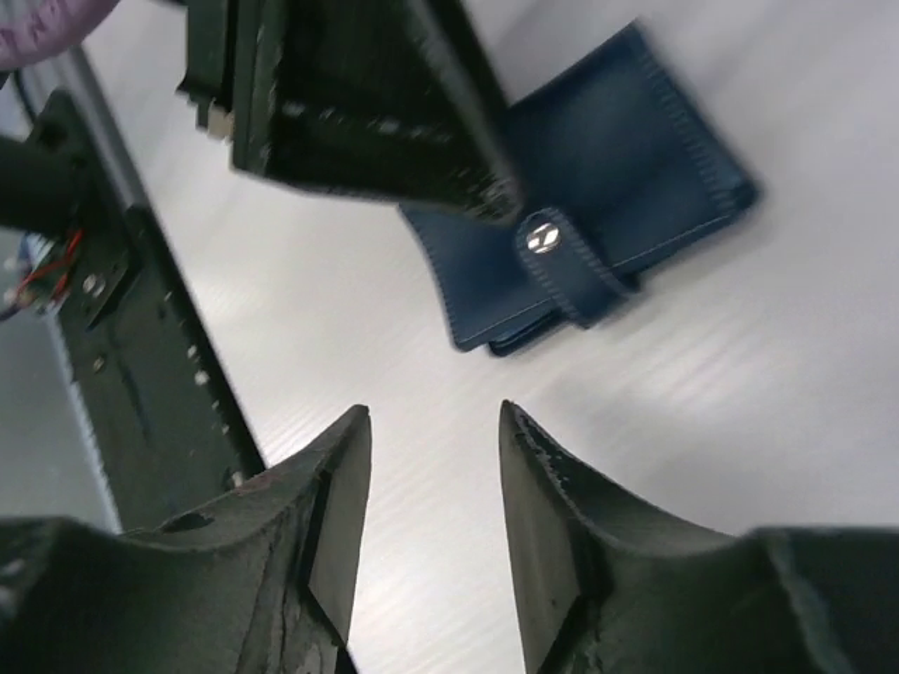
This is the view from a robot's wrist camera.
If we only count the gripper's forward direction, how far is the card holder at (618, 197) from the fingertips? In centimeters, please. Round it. 7
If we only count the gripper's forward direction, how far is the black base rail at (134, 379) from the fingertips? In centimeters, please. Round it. 12
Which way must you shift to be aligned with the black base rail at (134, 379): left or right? left
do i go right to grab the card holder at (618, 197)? yes
